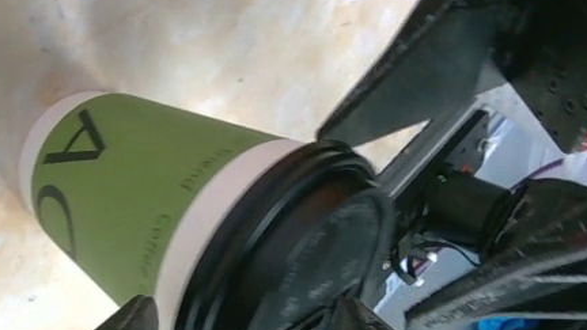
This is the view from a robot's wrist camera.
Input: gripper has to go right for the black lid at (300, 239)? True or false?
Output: True
